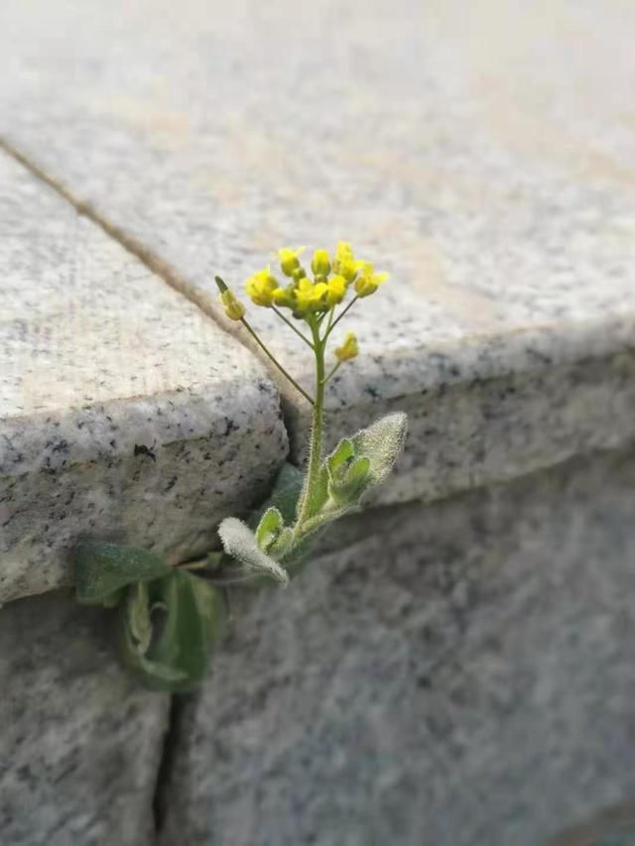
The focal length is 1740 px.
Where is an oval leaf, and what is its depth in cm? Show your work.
Position in the image: (111, 569)
Opposite edges: (73, 575), (168, 564)
Span in the image = √((168 − 73)² + (575 − 564)²) = 96 px
Physical span ≈ 1.9 cm
Distance from the camera = focal length × physical span / span in the image = 1740 × 1.9 / 96 = 34.4 cm
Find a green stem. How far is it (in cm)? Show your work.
Position in the image: (316, 429)
Opposite edges: (296, 537), (317, 322)
Span in the image = √((317 − 296)² + (537 − 322)²) = 216 px
Physical span ≈ 4.1 cm
Distance from the camera = focal length × physical span / span in the image = 1740 × 4.1 / 216 = 33.0 cm
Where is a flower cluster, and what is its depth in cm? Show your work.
Position in the image: (315, 287)
Opposite edges: (247, 291), (384, 273)
Span in the image = √((384 − 247)² + (291 − 273)²) = 138 px
Physical span ≈ 2.6 cm
Distance from the camera = focal length × physical span / span in the image = 1740 × 2.6 / 138 = 32.8 cm
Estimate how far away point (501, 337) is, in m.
0.390
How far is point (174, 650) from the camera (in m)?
0.374
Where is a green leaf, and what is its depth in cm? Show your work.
Position in the image: (176, 632)
Opposite edges: (155, 689), (190, 573)
Span in the image = √((190 − 155)² + (689 − 573)²) = 121 px
Physical span ≈ 2.6 cm
Distance from the camera = focal length × physical span / span in the image = 1740 × 2.6 / 121 = 37.4 cm
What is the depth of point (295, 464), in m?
0.363
